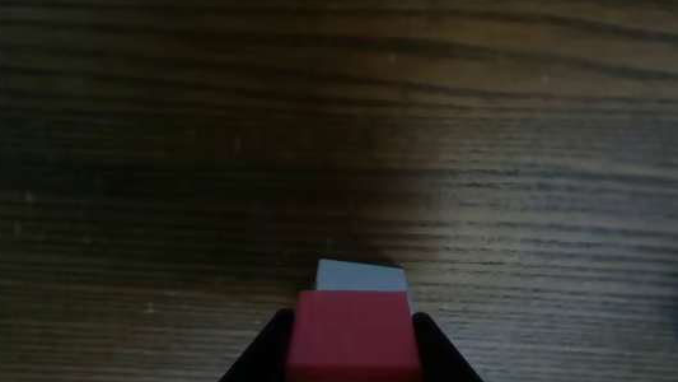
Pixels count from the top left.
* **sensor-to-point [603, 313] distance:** 5.1 inches
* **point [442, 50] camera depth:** 4.3 inches
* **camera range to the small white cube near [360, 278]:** 4.8 inches
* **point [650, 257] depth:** 4.8 inches
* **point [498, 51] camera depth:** 4.3 inches
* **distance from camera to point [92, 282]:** 5.2 inches
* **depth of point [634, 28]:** 4.2 inches
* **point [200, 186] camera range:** 4.8 inches
